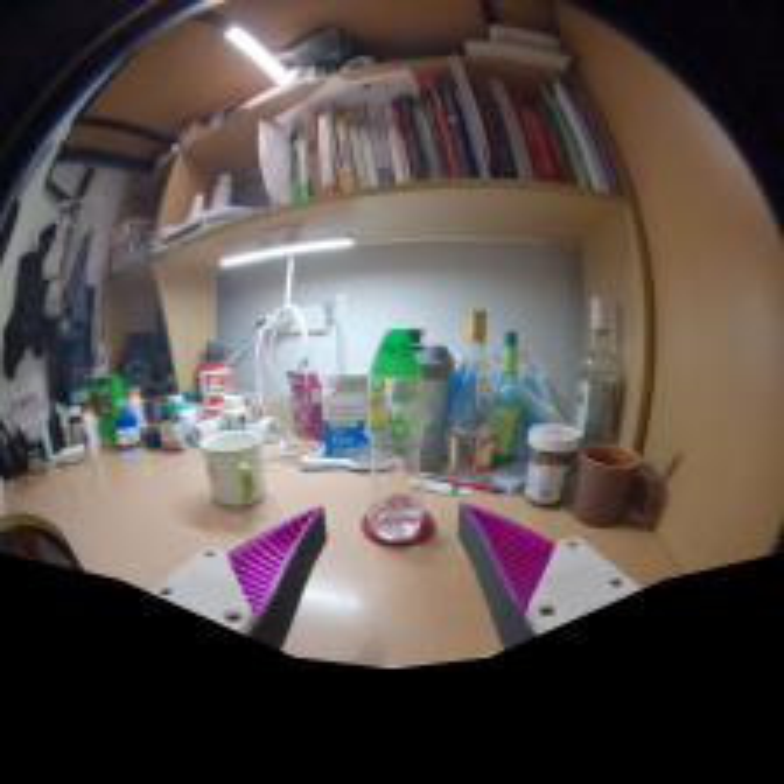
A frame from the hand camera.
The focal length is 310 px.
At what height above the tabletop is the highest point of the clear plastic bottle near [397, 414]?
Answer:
22.2 cm.
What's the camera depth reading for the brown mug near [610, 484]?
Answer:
29.6 cm.
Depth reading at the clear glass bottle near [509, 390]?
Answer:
50.9 cm.
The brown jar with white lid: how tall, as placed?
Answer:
10.5 cm.
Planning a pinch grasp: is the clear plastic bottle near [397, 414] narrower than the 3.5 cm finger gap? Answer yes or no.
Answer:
No.
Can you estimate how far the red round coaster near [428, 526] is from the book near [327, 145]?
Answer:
63.2 cm.
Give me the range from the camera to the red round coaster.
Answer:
34.8 cm.
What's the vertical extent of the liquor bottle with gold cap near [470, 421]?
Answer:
25.5 cm.
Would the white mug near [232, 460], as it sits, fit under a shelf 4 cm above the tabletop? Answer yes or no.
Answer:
No.
